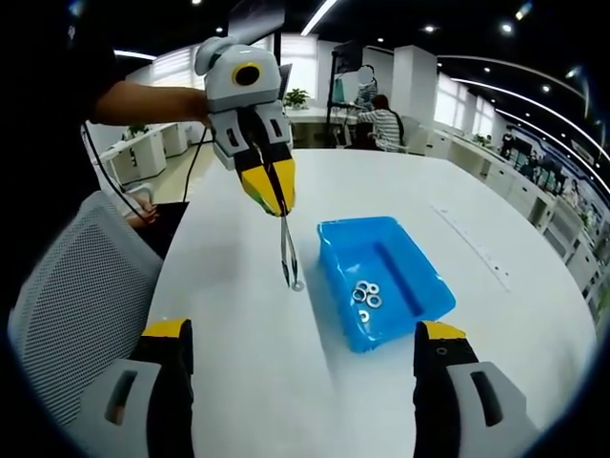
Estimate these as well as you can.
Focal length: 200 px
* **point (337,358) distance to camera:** 17.6 cm
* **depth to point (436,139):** 246.2 cm
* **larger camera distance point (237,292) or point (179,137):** Point (179,137)
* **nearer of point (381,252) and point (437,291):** Point (437,291)
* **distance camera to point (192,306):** 21.0 cm
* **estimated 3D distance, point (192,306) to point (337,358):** 18.0 cm
